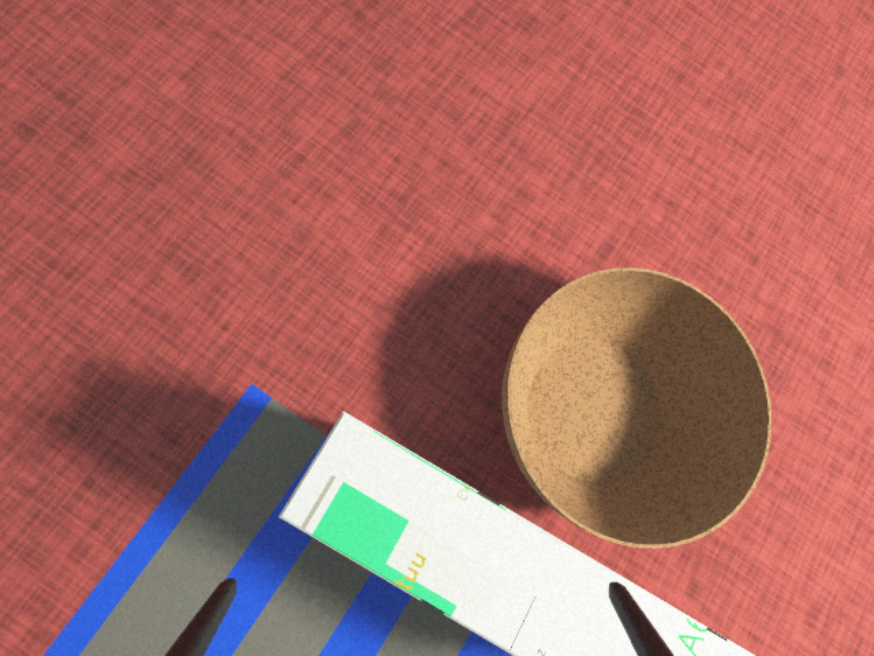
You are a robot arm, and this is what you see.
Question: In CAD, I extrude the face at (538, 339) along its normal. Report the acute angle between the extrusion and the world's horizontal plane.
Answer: 34 degrees

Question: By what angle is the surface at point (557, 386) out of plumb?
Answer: 90 degrees

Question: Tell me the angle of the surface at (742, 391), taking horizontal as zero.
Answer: 80 degrees

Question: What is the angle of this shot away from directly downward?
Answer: 15 degrees

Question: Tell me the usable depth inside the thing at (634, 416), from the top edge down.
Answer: 49 millimeters

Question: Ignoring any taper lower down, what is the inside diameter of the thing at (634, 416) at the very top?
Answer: 112 millimeters

